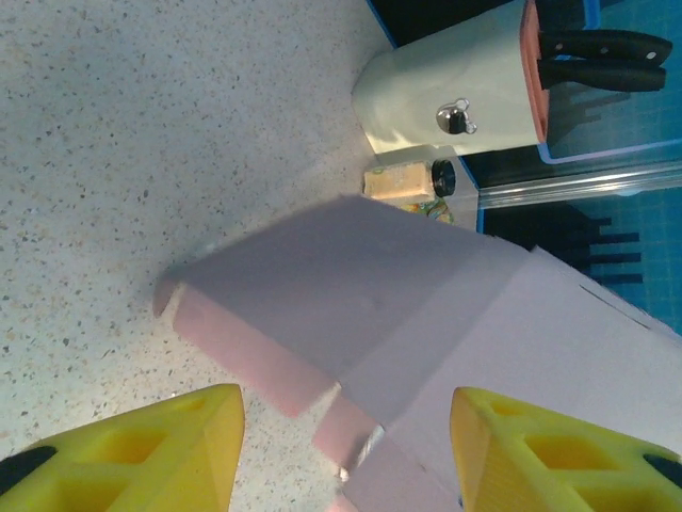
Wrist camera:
Q: So how far away from us is pixel (x=231, y=36) in this picture?
A: 35.4 centimetres
Q: So how far away from us is pixel (x=437, y=153) in this picture?
A: 51.6 centimetres
Q: So how far away from us is pixel (x=568, y=67) in this picture?
A: 45.4 centimetres
Q: So how far away from us is pixel (x=370, y=191) in this picture?
A: 51.3 centimetres
Q: So how far away from us is pixel (x=458, y=123) in this picture?
A: 47.2 centimetres
Q: So how far away from us is pixel (x=559, y=497) in this picture?
A: 5.3 centimetres
